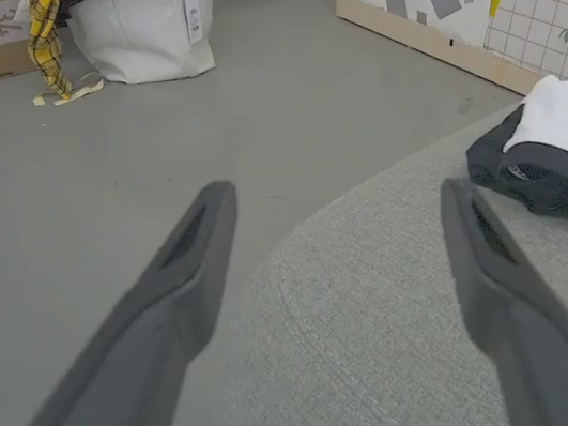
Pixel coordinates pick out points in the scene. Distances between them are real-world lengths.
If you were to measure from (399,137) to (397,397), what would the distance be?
91.2cm

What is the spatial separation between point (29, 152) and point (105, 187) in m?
0.233

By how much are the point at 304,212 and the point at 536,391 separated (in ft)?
2.717

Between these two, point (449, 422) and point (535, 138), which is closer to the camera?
point (449, 422)

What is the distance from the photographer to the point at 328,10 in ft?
5.620

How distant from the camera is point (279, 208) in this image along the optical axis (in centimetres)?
93.0

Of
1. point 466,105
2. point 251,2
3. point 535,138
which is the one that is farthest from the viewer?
point 251,2

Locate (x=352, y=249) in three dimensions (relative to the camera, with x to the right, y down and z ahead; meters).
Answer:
(0.040, 0.021, 0.317)

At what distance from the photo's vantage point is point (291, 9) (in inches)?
69.65

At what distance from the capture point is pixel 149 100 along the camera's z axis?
1.266 metres

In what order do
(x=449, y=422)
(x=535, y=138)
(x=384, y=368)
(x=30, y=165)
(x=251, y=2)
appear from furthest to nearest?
(x=251, y=2), (x=30, y=165), (x=535, y=138), (x=384, y=368), (x=449, y=422)

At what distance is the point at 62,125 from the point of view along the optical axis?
1.186m

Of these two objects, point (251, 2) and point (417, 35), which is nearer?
point (417, 35)

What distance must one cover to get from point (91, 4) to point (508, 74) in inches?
38.81

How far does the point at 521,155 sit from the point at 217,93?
1.066 m

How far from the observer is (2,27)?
1.280 m

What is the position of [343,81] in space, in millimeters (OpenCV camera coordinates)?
(150, -336, 1312)

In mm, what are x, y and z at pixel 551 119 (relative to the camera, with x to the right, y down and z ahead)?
(157, -55, 298)

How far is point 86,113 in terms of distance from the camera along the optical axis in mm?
1223

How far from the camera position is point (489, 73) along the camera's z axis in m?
1.256

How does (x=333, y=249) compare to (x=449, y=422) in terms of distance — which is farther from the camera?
(x=333, y=249)

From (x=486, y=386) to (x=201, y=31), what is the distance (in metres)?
1.195

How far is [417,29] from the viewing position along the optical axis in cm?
137.8
